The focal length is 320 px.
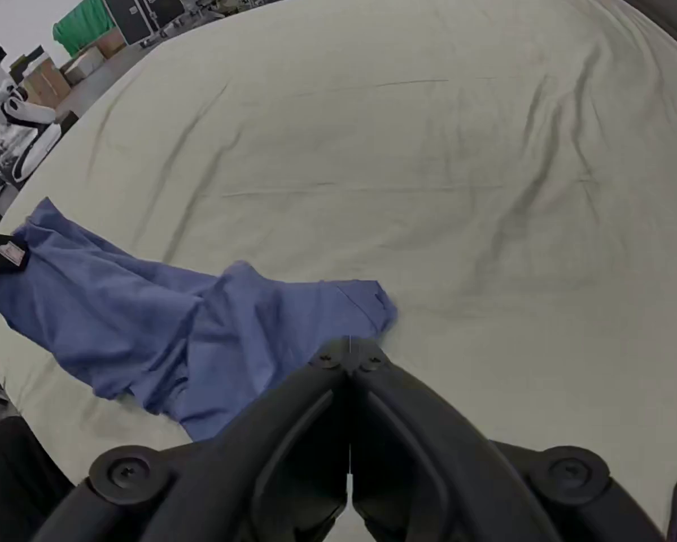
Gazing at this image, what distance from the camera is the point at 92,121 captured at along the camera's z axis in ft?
2.610

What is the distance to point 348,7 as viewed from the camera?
70.1 cm

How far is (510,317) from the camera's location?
0.237 metres

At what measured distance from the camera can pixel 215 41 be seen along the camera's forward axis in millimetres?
838

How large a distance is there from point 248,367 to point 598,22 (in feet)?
2.970

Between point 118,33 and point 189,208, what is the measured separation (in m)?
8.267

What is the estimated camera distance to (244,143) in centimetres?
44.4

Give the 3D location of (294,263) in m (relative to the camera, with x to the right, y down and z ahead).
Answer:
(-0.043, -0.007, 0.317)

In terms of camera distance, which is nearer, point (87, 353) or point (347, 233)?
point (87, 353)

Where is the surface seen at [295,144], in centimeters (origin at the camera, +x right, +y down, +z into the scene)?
(-6.0, -17.0, 41.0)

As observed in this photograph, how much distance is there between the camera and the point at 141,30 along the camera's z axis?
11.376 feet

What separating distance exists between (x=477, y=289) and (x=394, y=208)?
11.8cm

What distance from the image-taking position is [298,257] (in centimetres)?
31.9

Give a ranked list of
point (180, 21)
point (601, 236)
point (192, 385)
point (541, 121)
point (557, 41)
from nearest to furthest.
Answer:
point (192, 385)
point (601, 236)
point (541, 121)
point (557, 41)
point (180, 21)

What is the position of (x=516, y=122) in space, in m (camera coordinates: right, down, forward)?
(0.224, -0.176, 0.329)

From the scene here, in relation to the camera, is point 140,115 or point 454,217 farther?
point 140,115

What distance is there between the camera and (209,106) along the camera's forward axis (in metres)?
0.550

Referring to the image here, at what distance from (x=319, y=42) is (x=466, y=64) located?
1.160 ft

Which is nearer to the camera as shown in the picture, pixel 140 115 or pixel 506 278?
pixel 506 278

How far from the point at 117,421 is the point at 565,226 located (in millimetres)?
496

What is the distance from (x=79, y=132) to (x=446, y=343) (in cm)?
121.9

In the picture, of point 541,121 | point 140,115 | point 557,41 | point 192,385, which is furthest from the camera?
point 140,115

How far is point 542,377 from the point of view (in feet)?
0.681
